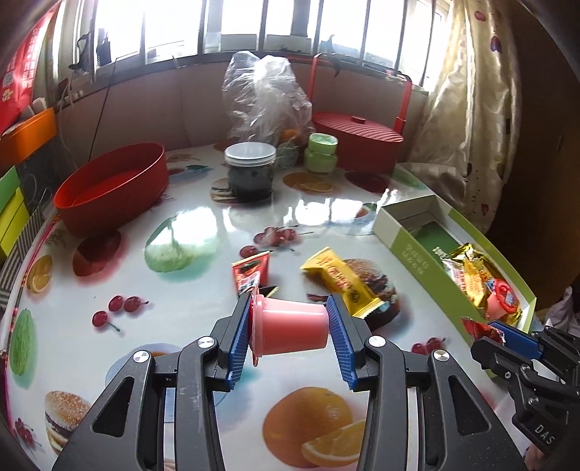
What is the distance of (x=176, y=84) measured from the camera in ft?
1.17

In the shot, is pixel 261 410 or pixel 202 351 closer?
pixel 202 351

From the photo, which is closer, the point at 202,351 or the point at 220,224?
the point at 202,351

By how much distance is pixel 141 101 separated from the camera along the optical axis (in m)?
0.35

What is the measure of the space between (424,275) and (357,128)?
31.0 cm

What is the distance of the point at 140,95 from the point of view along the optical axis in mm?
335

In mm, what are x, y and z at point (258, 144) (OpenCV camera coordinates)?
(-44, -143, 301)

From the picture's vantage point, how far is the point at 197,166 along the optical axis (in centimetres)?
37.1

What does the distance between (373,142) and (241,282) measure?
33.7 cm

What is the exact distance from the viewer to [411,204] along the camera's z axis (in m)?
0.28

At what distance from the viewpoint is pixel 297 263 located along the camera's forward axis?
0.22 metres

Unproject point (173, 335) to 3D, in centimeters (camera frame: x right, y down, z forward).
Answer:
(-9.4, 7.6, 15.5)

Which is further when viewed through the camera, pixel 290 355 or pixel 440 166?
pixel 440 166

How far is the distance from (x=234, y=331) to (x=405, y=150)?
78.9 centimetres

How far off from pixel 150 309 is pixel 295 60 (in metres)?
0.56

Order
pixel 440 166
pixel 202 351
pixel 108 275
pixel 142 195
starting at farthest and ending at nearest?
pixel 440 166
pixel 142 195
pixel 108 275
pixel 202 351

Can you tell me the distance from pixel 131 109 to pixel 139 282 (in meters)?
0.44

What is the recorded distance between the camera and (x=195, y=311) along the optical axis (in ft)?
0.57

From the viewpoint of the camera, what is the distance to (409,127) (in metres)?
0.60

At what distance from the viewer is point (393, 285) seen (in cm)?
21.1

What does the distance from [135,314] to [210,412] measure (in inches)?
6.46

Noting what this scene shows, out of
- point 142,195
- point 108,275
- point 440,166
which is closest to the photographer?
point 108,275

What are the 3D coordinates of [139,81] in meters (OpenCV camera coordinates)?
(-0.335, -0.363, 0.312)
